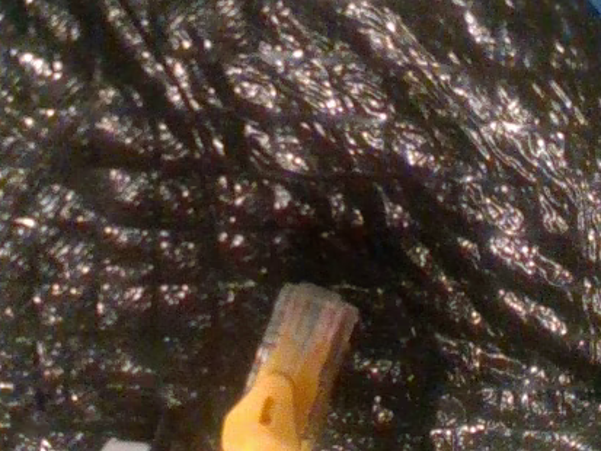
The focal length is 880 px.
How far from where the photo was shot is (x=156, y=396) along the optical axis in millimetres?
148

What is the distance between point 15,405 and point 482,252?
82 millimetres

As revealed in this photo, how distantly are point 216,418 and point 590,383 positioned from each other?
2.64 inches

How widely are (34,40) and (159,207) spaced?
31 millimetres

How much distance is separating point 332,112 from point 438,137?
18 millimetres

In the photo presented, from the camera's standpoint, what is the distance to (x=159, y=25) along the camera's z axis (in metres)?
0.134

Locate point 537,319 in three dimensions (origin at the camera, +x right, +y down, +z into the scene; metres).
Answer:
(0.041, 0.016, 0.155)

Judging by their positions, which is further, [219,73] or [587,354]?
[587,354]

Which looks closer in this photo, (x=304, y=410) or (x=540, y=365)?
(x=304, y=410)

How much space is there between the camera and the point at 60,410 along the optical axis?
0.146 metres

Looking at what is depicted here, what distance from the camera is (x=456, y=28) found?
14.2cm

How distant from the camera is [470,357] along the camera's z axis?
155mm

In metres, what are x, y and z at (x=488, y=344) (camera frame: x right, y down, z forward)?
(0.033, 0.021, 0.154)

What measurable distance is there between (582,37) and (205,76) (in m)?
0.061

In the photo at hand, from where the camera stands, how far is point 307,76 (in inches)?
5.49

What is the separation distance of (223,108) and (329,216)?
0.080 feet

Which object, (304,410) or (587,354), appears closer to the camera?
(304,410)

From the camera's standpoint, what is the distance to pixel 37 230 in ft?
0.454

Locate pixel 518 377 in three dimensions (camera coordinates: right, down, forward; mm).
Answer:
(39, 27, 157)

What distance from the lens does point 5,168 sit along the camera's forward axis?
0.443ft

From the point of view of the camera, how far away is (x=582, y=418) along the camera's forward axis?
16.1 cm
